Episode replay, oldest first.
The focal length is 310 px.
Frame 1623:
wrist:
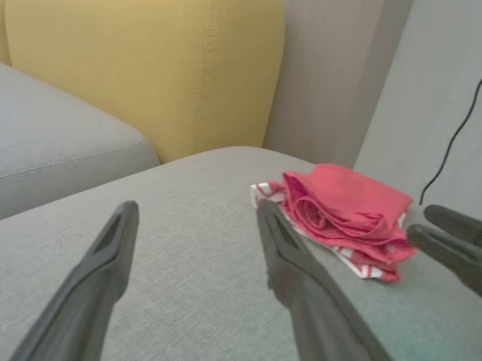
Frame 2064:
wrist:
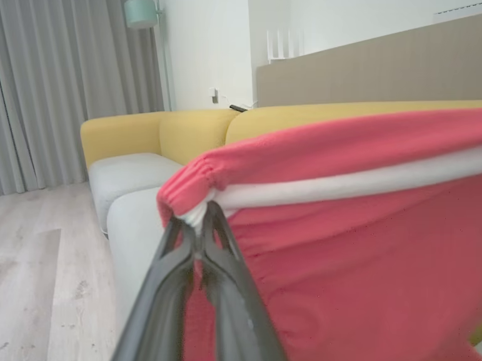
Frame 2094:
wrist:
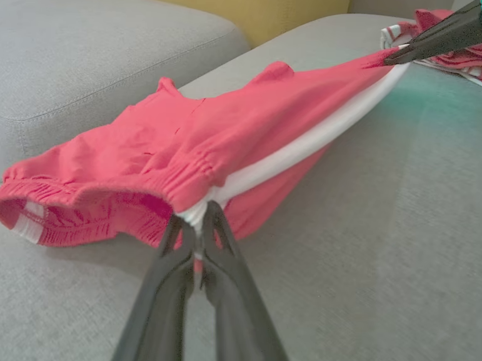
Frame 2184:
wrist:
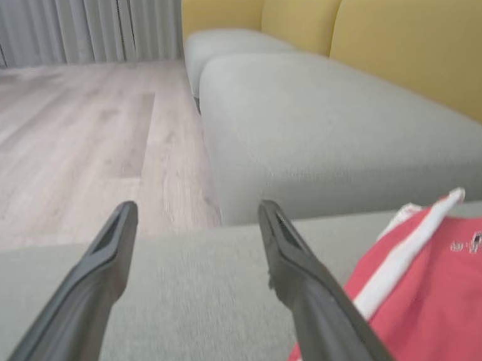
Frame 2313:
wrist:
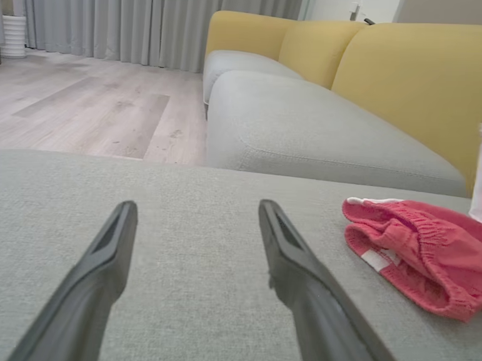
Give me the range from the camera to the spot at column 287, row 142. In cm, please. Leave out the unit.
68.5
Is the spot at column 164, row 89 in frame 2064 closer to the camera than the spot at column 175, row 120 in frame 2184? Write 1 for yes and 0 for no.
0
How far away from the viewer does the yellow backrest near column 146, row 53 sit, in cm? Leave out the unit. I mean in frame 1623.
64.7
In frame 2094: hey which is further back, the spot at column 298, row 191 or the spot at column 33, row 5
spot at column 33, row 5
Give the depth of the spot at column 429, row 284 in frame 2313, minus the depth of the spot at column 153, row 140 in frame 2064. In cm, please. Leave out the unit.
-225.0
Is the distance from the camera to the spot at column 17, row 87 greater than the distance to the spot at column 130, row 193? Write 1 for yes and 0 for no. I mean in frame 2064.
1
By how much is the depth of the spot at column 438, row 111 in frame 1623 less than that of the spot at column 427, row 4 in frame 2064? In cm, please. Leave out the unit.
25.3
